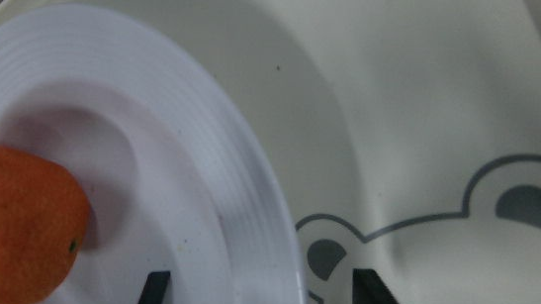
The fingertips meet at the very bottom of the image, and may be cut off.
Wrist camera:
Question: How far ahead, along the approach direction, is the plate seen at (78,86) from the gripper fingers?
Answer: About 5.1 cm.

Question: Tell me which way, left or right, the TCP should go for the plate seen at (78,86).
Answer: Left.

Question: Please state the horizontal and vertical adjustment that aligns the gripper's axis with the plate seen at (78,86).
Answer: 7.7 cm to the left, 7.0 cm up.

